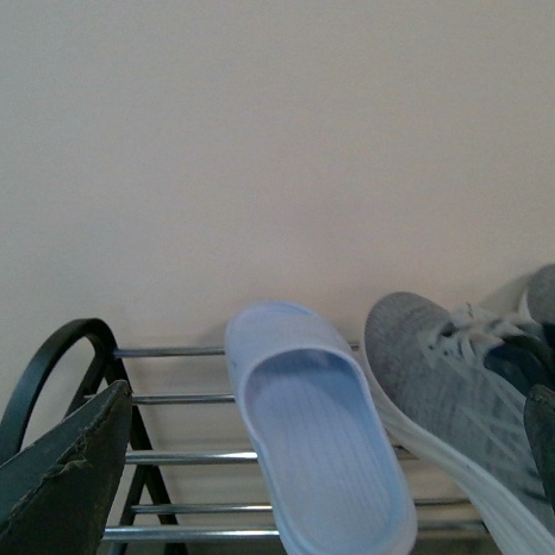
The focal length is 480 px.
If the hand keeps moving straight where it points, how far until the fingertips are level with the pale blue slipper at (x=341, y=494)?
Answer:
10.8 cm.
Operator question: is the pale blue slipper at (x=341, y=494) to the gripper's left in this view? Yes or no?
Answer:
no
